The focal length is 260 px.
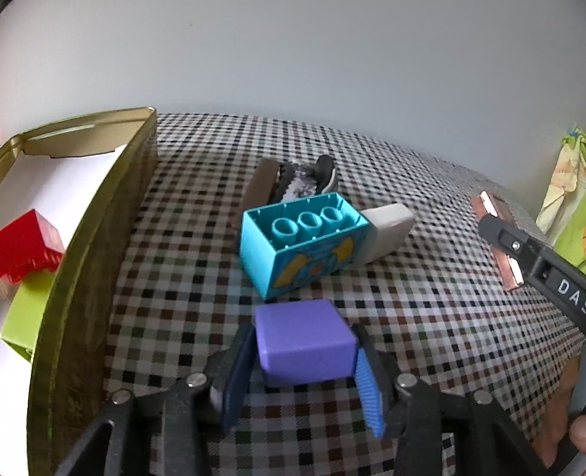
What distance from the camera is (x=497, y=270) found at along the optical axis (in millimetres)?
222

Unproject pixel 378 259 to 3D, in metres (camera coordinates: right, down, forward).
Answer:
(0.063, 0.015, 0.186)

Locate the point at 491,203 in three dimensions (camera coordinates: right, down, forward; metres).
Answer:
(0.137, -0.028, 0.144)

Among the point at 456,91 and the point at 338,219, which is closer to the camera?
the point at 338,219

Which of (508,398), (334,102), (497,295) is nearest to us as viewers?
(508,398)

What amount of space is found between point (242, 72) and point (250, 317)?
0.34m

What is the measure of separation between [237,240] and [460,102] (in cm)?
45.5

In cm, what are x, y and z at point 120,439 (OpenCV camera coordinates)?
(-4.6, 5.0, 4.1)

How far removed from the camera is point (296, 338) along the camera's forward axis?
0.328ft

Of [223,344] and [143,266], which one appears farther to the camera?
[143,266]

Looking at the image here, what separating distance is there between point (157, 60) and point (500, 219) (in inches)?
17.06

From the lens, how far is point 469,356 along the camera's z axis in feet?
0.45

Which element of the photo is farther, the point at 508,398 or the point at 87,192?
the point at 87,192

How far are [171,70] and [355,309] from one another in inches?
15.13

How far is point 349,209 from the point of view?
152 millimetres

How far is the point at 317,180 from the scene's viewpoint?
0.19 m

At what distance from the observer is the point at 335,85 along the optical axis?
1.115 ft

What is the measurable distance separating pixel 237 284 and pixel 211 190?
0.09 m

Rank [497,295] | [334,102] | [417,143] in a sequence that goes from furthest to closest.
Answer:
[417,143] → [334,102] → [497,295]

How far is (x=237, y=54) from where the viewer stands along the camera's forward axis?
293 mm

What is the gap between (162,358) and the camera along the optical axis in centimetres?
10.5

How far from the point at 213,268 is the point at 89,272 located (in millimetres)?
74

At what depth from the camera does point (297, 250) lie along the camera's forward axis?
119 millimetres
